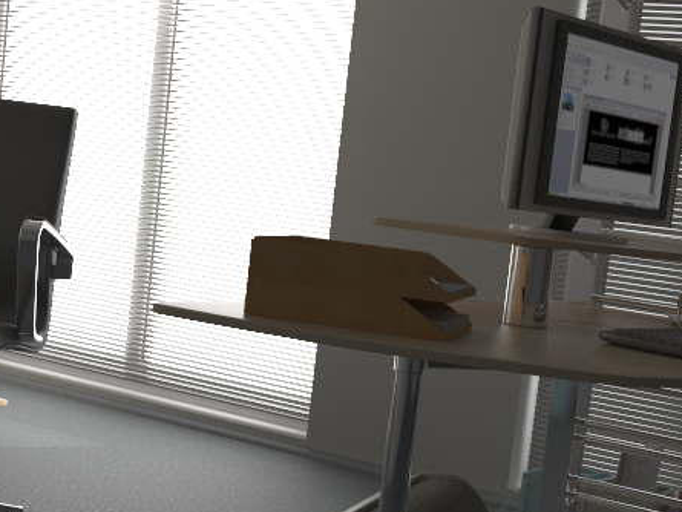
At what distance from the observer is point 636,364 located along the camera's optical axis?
196cm

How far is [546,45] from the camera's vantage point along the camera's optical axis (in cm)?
254

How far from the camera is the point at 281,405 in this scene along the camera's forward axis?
495 cm

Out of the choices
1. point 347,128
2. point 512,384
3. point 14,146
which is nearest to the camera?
point 14,146

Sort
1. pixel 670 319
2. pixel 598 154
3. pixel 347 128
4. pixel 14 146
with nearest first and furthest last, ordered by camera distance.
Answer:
1. pixel 598 154
2. pixel 670 319
3. pixel 14 146
4. pixel 347 128

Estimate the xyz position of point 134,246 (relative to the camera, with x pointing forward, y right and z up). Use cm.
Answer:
(544, -80, 4)

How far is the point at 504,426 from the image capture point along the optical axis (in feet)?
13.9

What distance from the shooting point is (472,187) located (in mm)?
4333

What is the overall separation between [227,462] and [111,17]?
1.92 metres

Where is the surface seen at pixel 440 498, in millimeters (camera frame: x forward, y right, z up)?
(2287, 169, -413)

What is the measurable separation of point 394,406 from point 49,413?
3247 millimetres

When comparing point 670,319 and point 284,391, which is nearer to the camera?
point 670,319

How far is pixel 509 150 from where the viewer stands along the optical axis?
2.57 m

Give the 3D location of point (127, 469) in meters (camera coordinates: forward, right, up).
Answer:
(4.19, -0.65, -0.65)

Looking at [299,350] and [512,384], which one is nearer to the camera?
[512,384]

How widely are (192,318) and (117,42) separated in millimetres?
3676

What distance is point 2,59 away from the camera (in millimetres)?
5876

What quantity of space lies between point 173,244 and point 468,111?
1.36 m

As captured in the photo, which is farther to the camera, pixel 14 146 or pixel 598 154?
pixel 14 146

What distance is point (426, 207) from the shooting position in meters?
4.43

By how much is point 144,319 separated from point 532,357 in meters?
3.49

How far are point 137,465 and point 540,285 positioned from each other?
2236mm

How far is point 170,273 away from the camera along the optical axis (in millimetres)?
5323
